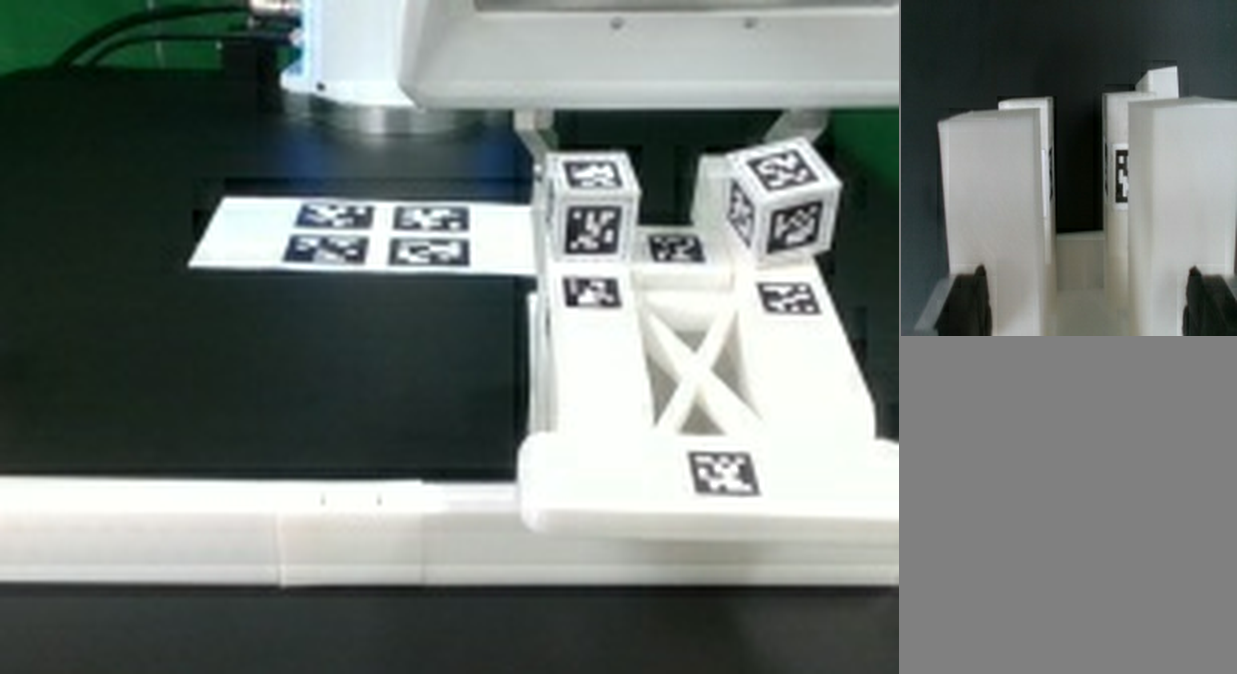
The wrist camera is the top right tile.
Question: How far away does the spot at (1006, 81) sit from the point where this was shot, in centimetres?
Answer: 19.3 centimetres

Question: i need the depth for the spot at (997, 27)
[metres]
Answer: 0.192 metres

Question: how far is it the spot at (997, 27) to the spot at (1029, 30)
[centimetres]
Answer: 2.5 centimetres

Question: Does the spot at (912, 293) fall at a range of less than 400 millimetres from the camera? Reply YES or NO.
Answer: YES

